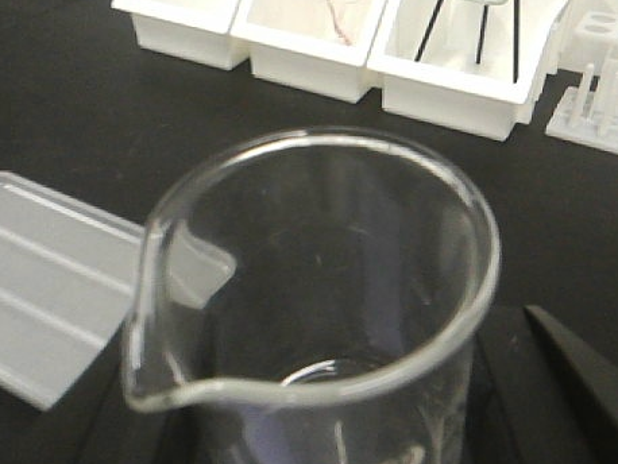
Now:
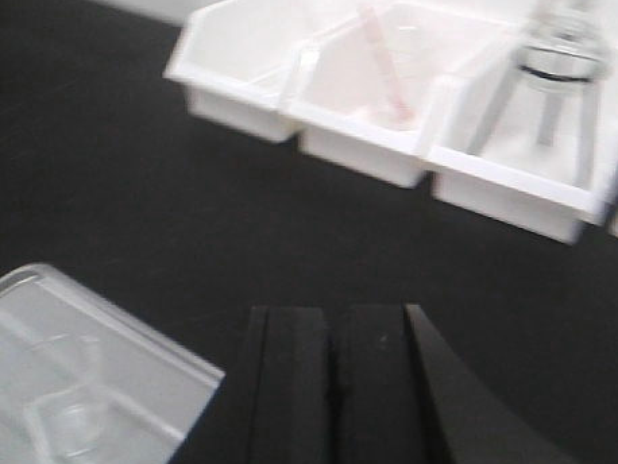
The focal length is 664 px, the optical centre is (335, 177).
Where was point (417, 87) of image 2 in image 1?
[357, 13]
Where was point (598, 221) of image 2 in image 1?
[529, 121]
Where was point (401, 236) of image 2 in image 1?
hidden
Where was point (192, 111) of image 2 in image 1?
[139, 44]
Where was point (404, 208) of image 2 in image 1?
[352, 119]
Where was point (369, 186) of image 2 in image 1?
[317, 101]
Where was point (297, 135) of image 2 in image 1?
[245, 60]
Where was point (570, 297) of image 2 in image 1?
[505, 178]
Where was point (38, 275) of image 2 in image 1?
[4, 181]
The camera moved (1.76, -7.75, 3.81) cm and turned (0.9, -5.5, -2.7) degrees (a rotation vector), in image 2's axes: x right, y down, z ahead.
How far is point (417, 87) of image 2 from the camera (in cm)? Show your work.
Same point in image 1: (357, 13)
Lens distortion: small
With the camera's turn undone = (357, 13) rotated by (-0.9, 5.5, 2.7) degrees = (429, 25)
Shift in y = 25 - 87 = -62 px
Pixels from centre = 25 - 177 = -152 px
Depth = (focal length × move down - pixels from centre × move ahead) / shift = (664 × (-7.75) - (-152) × 3.81) / (-62) = (-5146 - (-579.12)) / (-62) = -4566.88 / (-62) = 73.7 cm
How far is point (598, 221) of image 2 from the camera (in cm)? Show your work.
Same point in image 1: (529, 121)
Lens distortion: small
With the camera's turn undone = (529, 121) rotated by (-0.9, 5.5, 2.7) degrees = (602, 141)
Shift in y = 141 - 221 = -80 px
Pixels from centre = 141 - 177 = -36 px
Depth = (focal length × move down - pixels from centre × move ahead) / shift = (664 × (-7.75) - (-36) × 3.81) / (-80) = (-5146 - (-137.16)) / (-80) = -5008.84 / (-80) = 62.6 cm
